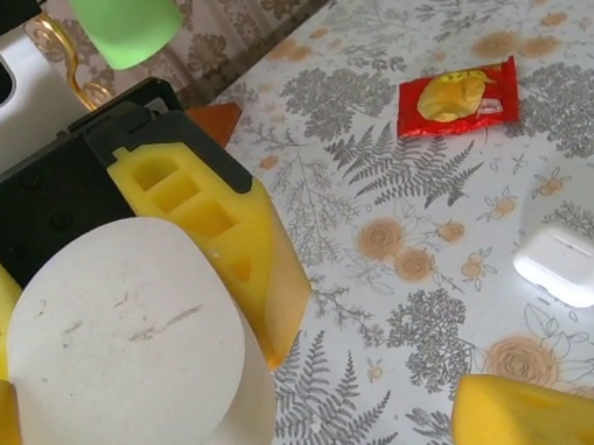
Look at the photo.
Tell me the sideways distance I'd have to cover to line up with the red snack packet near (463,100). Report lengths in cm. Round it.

21 cm right.

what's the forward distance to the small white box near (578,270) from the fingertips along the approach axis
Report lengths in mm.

About 210 mm.

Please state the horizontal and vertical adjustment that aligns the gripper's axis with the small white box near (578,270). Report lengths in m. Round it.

0.22 m right; 0.11 m down.

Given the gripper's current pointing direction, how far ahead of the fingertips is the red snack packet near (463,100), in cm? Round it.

About 39 cm.

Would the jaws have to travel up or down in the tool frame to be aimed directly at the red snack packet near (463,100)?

Down.

